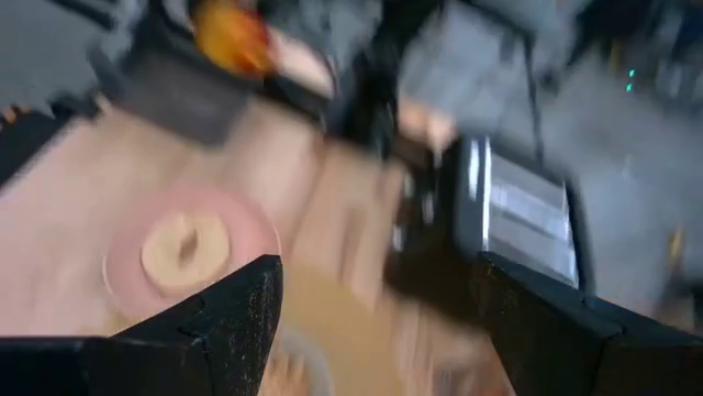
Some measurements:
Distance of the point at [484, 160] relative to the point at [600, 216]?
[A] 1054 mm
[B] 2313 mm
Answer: B
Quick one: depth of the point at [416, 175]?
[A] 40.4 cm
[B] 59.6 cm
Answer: B
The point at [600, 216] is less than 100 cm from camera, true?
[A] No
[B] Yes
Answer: A
